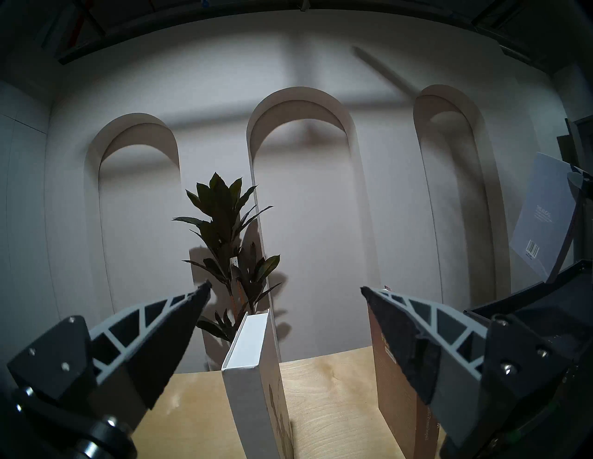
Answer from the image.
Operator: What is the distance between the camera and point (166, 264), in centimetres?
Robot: approx. 164.6cm
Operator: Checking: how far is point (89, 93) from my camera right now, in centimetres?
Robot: approx. 146.4cm
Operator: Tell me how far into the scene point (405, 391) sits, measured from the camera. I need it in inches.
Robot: approx. 11.1in
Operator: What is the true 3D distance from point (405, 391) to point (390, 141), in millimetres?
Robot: approx. 1695mm
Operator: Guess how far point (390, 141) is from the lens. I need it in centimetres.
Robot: approx. 161.0cm
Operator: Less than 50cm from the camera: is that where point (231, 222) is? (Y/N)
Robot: N
